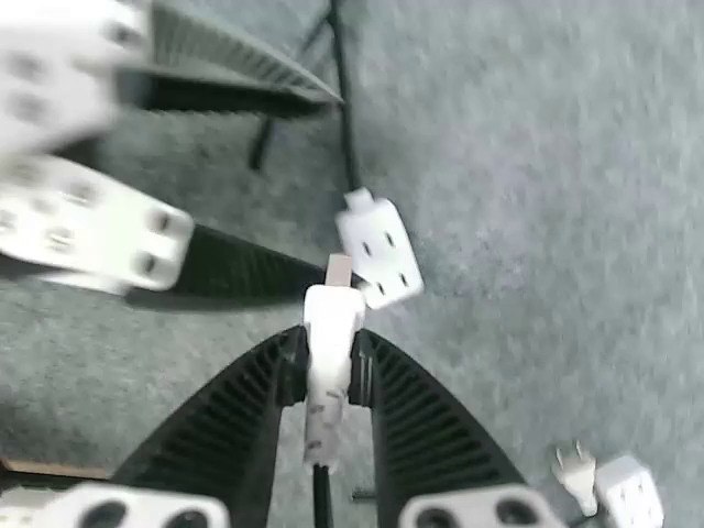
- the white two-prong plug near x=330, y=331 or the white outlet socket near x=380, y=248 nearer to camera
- the white two-prong plug
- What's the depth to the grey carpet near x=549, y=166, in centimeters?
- approx. 25.8 centimetres
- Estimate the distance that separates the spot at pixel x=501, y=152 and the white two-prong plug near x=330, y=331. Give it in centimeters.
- approx. 16.8 centimetres
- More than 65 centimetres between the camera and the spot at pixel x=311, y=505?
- no
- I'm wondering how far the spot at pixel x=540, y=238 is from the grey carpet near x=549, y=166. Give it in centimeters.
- approx. 3.8 centimetres
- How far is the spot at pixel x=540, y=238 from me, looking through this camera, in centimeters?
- approx. 26.6 centimetres
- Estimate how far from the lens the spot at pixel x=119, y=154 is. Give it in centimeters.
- approx. 23.0 centimetres
